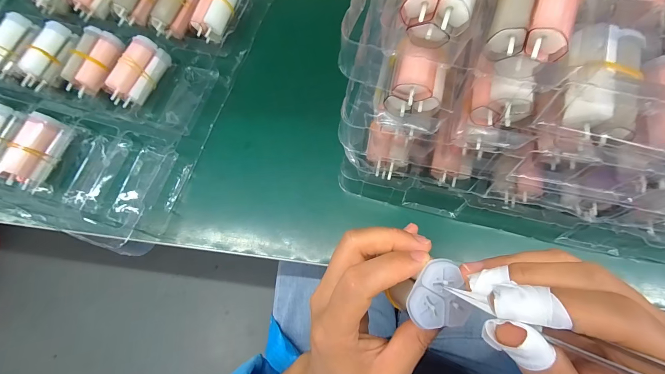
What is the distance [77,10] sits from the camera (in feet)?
1.071

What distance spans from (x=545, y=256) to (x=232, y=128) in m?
0.268

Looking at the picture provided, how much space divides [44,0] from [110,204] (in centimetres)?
26.4

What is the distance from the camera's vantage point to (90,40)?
0.292 meters

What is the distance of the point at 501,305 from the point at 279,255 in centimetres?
17.4

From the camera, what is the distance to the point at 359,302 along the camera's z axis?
0.143 meters

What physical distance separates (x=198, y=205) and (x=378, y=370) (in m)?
0.198

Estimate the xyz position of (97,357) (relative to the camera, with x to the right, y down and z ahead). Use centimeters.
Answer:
(-62.2, 45.1, 77.3)

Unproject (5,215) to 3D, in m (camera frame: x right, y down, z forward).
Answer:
(-0.295, 0.026, 0.263)

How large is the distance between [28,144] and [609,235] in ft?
1.602

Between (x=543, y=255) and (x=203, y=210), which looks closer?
(x=543, y=255)

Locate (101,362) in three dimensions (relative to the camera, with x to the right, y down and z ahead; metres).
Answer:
(-0.610, 0.463, 0.770)

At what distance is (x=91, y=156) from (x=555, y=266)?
14.73 inches

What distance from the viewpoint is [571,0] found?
0.440ft

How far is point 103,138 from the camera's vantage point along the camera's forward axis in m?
0.292

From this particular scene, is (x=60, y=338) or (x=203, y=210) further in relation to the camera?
(x=60, y=338)

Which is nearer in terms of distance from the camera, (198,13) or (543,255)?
(543,255)

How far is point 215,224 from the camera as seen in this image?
26.0 centimetres

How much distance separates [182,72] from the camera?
1.013 ft

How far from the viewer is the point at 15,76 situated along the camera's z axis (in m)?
0.312

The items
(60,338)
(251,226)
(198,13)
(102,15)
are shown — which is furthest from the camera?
(60,338)

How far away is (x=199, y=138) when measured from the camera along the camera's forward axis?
28.6 centimetres

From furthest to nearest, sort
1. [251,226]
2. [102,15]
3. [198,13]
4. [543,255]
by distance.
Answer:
[102,15], [198,13], [251,226], [543,255]
